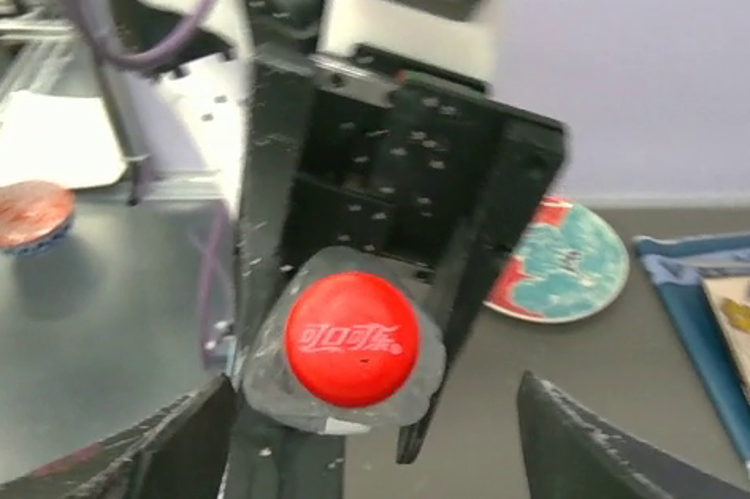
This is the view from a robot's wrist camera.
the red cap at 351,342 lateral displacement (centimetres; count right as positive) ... -0.5
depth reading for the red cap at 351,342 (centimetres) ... 12.9
